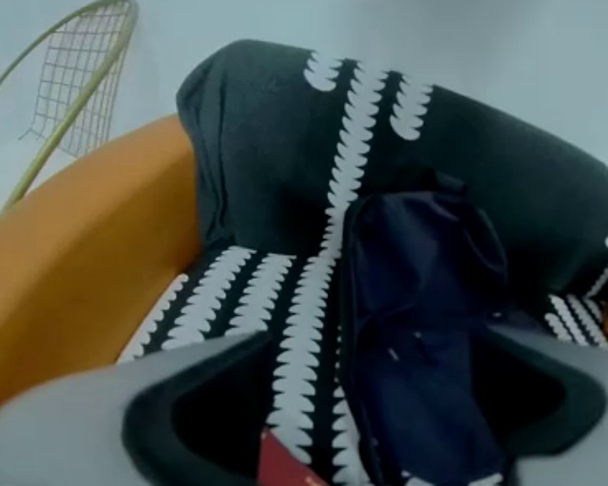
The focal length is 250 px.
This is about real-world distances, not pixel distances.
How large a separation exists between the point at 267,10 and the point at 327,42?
0.108m

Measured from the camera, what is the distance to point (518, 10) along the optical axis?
0.593 ft

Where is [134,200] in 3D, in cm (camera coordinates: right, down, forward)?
(-19.6, -4.4, 26.7)

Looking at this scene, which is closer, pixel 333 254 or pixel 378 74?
pixel 378 74

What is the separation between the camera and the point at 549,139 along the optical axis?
241mm

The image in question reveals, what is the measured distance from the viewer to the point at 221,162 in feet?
1.149

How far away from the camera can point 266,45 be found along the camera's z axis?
28.2cm

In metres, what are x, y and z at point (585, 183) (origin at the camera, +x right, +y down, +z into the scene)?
(0.458, -0.086, 0.240)

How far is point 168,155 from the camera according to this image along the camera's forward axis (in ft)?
1.029

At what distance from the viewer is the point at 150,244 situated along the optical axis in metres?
0.307

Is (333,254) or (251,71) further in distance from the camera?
(333,254)

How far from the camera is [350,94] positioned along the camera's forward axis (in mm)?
284

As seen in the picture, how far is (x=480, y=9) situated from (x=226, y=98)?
1.288 feet

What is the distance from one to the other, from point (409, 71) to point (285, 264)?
35.3 centimetres

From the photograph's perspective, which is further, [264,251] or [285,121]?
[264,251]

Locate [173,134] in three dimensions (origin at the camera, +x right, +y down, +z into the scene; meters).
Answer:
(-0.194, -0.151, 0.333)

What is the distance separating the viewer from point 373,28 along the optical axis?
0.274 meters

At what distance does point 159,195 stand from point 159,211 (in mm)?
21

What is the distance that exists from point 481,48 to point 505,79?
65mm

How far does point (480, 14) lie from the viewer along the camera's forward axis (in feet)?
0.684

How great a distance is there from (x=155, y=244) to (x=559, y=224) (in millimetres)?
626
